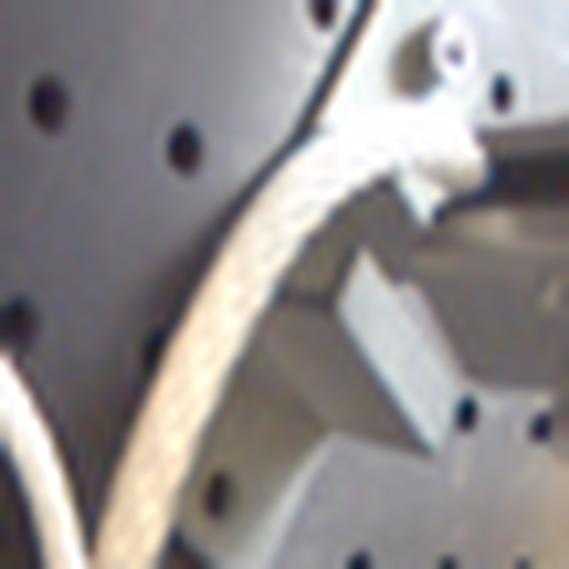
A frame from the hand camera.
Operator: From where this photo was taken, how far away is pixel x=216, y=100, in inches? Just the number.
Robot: 6.8
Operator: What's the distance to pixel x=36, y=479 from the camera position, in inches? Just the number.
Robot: 5.9
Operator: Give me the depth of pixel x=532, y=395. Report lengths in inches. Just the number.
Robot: 9.0
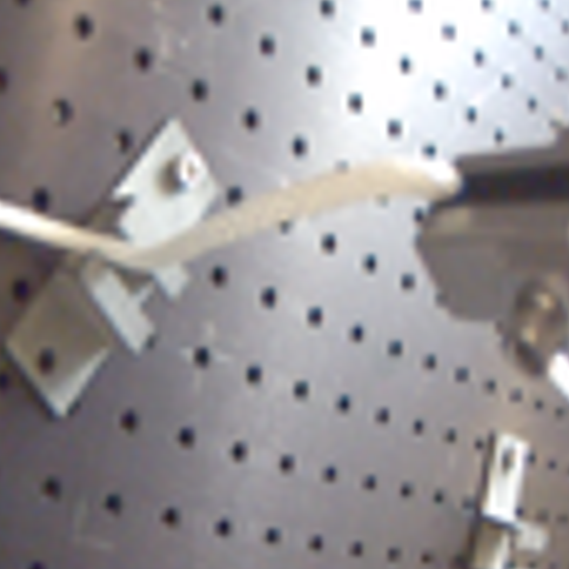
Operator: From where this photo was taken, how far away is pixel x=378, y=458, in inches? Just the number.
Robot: 12.7
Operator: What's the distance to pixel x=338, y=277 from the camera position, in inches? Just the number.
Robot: 11.9
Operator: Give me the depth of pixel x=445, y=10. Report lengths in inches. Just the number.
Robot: 13.1
